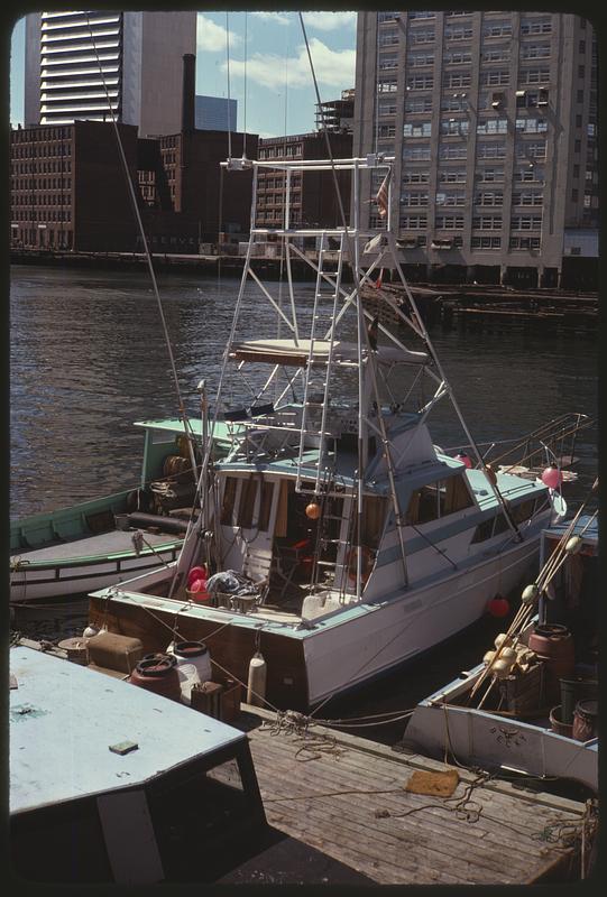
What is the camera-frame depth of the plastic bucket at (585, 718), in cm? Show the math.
Edges: (585, 701), (585, 742)
Actual span across the view: about 38.8 cm
Apparent span = 742 - 701 = 41 px
Focal length: about 1050 px
Distance from the camera = focal length * actual span / apparent span = 1050 * 38.8 / 41 = 993.7 cm
